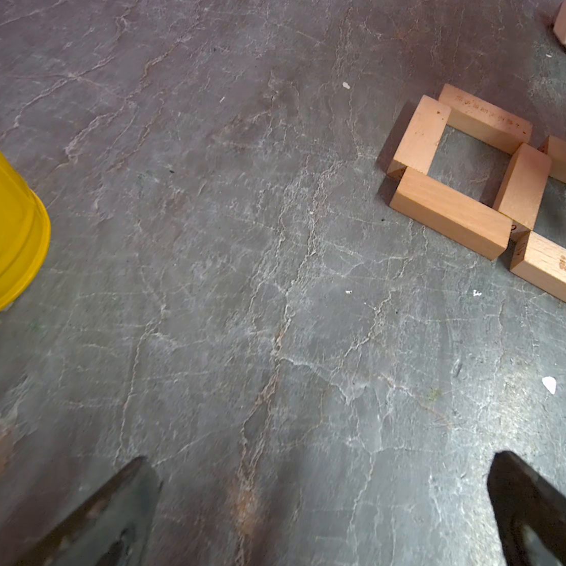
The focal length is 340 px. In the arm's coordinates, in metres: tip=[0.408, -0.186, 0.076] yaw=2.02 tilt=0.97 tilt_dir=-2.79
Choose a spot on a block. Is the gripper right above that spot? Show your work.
Block: pixel (559, 272)
Going straight down, the gripper lands at: (303, 472)
Offset right in the picture ≈ 0.156 m
Offset up in the picture ≈ 0.102 m
Picture right, in the arm's axes = (cos(yaw), sin(yaw)) = (cos(2.02), sin(2.02)) = (-0.434, 0.901)
Picture up, in the arm's axes = (-sin(yaw), cos(yaw)) = (-0.901, -0.434)
Move = offset right × picture right + offset up × picture up = 0.156 × (-0.434, 0.901) + 0.102 × (-0.901, -0.434) = (-0.160, 0.096) m
Goal = tip + move = (0.408, -0.186) + (-0.160, 0.096) = (0.248, -0.090) m
Length of the move = √((-0.160)² + 0.096²) = 0.187 m
Lined up (within 0.02 m)? 0.187 ≥ 0.02, so no
